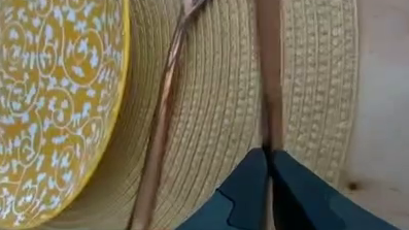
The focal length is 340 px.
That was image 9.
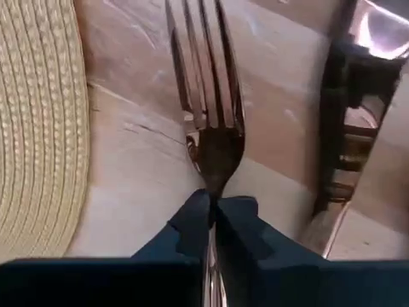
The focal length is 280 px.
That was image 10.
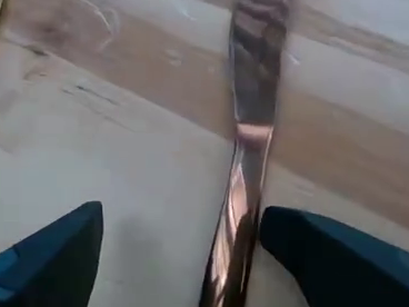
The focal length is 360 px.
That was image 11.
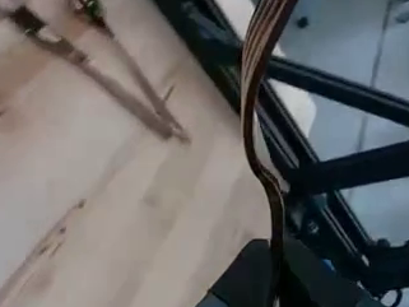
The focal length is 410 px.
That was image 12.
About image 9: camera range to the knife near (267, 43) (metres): 0.150
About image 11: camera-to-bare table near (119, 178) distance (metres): 0.112
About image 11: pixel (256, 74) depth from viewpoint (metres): 0.113
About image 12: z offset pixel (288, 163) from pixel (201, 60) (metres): 0.076
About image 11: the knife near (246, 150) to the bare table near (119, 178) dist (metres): 0.040
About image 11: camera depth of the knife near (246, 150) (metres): 0.107
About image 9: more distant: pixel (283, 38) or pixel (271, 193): pixel (283, 38)
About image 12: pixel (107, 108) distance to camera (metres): 0.377
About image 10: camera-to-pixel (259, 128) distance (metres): 0.090
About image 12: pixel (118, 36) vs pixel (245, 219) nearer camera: pixel (118, 36)
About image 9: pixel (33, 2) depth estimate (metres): 0.232
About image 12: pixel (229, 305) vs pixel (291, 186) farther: pixel (291, 186)
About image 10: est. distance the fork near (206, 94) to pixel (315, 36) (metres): 0.034
